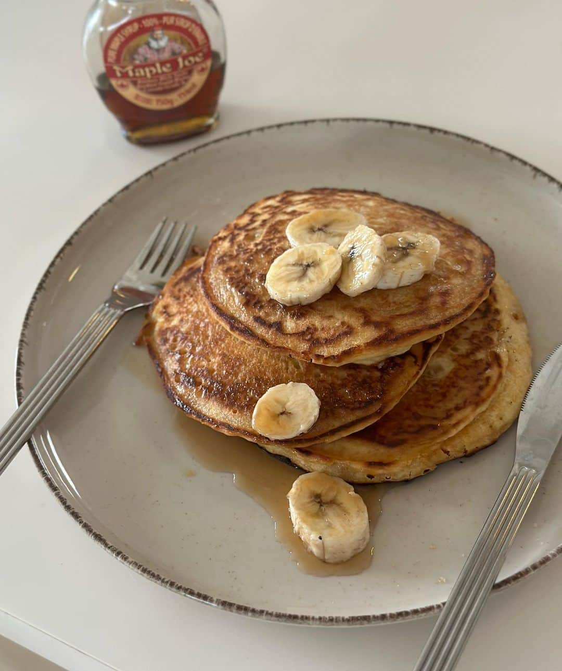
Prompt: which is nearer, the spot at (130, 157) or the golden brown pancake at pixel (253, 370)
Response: the golden brown pancake at pixel (253, 370)

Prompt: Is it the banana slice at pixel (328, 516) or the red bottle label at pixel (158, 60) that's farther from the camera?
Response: the red bottle label

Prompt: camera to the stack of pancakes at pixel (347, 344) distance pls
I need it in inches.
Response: 15.9 in

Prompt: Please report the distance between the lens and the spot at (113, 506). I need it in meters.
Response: 0.406 m

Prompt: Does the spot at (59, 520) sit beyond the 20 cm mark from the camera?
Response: yes

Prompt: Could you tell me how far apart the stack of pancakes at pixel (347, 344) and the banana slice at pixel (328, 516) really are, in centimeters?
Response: 6.9 cm

